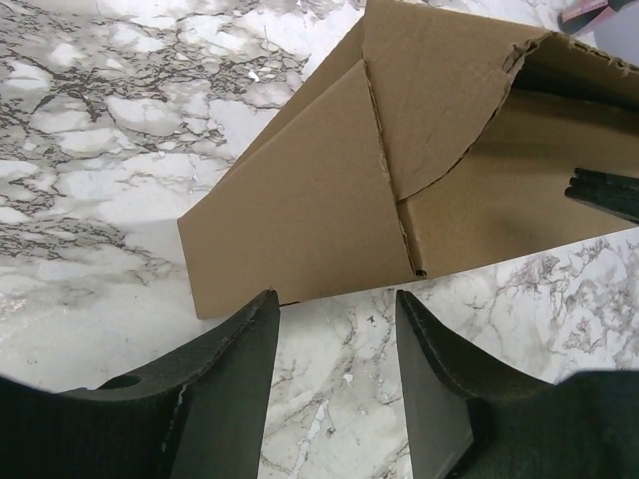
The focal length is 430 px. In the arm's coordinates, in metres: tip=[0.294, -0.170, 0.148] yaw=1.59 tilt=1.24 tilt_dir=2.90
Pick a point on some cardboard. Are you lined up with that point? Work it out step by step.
Cardboard: at (395, 184)
Spot straight below the gripper: (336, 299)
Gap right in the image ≈ -0.013 m (measured parallel to the ground, though from here the point appears right of the landing spot)
Gap up in the image ≈ 0.023 m
Image right, in the arm's axes = (cos(yaw), sin(yaw)) = (cos(1.59), sin(1.59)) = (-0.019, 1.000)
Image up, in the arm's axes = (-sin(yaw), cos(yaw)) = (-1.000, -0.019)
Move = gap right * image right + gap up * image up = -0.013 * (-0.019, 1.000) + 0.023 * (-1.000, -0.019) = (-0.023, -0.013) m
New position = tip + move = (0.294, -0.170) + (-0.023, -0.013) = (0.271, -0.183) m
Distance to move = sqrt((-0.023)^2 + (-0.013)^2) = 0.026 m
Lined up (within 0.02 m)? 0.026 >= 0.02, so no
